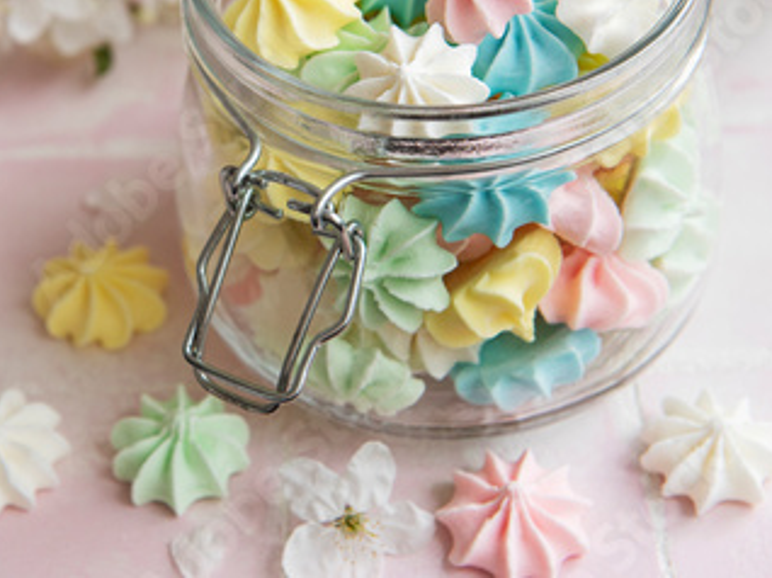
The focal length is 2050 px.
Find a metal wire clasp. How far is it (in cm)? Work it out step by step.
Pixel: (219, 265)
Edges: (248, 409), (290, 176)
Size in the image = sqrt((290 - 248)^2 + (409 - 176)^2) = 237 px
Actual size: about 4.5 cm
Depth = focal length * actual size / size in the image = 2050 * 4.5 / 237 = 38.9 cm
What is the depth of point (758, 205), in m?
0.459
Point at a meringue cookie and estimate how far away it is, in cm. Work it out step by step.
Pixel: (491, 205)
Edges: (413, 212), (571, 178)
Size in the image = sqrt((571 - 413)^2 + (212 - 178)^2) = 162 px
Actual size: about 3.0 cm
Depth = focal length * actual size / size in the image = 2050 * 3.0 / 162 = 38.0 cm
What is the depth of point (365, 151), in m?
0.379
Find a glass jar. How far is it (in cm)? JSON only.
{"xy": [445, 195], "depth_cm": 38.2}
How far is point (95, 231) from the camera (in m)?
0.475
